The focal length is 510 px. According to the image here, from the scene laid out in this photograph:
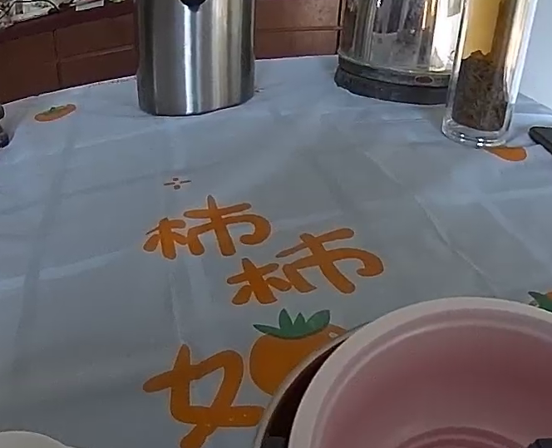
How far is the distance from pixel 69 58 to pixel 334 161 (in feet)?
6.410

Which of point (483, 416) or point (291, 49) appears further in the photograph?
point (291, 49)

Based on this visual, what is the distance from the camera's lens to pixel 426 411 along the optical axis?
154 millimetres

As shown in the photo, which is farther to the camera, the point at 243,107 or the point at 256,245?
the point at 243,107

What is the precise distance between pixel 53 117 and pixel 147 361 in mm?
430

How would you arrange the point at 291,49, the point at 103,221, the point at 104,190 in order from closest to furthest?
the point at 103,221
the point at 104,190
the point at 291,49

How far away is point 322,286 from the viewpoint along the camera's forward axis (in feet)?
0.887

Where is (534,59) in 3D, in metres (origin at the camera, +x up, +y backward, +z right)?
(0.802, -2.043, 1.116)

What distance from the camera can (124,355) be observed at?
23.5cm

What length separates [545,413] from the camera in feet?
0.471

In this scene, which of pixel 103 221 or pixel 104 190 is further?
pixel 104 190

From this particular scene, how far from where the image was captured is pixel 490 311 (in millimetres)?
149

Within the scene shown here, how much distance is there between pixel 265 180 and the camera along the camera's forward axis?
38.1cm

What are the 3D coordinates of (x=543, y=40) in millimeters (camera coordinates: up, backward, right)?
(873, -1959, 1116)

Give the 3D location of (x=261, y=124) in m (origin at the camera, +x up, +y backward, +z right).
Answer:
(0.095, -0.484, -0.016)

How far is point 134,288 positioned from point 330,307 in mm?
111

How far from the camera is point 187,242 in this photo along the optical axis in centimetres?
31.5

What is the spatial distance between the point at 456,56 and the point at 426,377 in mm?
377

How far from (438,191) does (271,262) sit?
148 millimetres

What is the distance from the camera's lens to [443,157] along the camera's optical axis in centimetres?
41.8

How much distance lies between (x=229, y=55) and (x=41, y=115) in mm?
246

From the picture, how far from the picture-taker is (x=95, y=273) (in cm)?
29.3

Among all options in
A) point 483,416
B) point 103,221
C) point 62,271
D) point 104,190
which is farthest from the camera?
point 104,190
